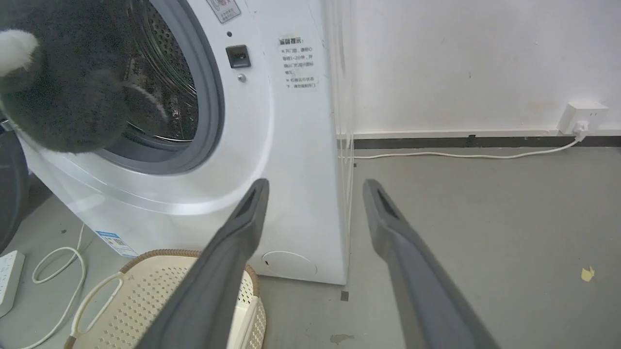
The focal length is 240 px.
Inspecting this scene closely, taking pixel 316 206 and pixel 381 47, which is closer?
pixel 316 206

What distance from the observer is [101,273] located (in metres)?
0.643

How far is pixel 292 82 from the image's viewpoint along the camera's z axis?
0.237m

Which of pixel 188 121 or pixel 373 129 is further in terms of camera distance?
pixel 373 129

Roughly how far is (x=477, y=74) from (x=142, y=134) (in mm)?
861

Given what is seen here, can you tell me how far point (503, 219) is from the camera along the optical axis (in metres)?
0.589

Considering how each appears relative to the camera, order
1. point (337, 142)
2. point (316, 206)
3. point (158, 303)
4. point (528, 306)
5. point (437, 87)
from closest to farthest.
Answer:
point (337, 142)
point (316, 206)
point (528, 306)
point (158, 303)
point (437, 87)

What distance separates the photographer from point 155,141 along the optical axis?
45.7 centimetres

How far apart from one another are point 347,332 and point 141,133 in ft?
1.855

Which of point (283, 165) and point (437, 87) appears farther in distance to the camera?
point (437, 87)

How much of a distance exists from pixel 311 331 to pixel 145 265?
14.31 inches

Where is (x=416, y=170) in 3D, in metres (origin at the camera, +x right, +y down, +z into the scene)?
(0.352, -0.004, 0.775)

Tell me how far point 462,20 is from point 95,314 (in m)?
1.172

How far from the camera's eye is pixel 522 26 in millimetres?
574

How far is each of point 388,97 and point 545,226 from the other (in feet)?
1.757

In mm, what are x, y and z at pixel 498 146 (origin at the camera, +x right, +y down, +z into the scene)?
(631, -85, 774)

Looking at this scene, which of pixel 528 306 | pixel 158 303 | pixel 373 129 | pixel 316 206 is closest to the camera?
pixel 316 206

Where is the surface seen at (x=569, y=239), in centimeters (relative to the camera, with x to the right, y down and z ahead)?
(60.6, 15.7, 52.0)

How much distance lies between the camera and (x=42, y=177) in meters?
0.452

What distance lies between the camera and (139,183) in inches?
16.93

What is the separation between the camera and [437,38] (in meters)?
0.633

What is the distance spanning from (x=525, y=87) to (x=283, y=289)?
0.861m

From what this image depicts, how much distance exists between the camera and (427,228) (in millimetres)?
610
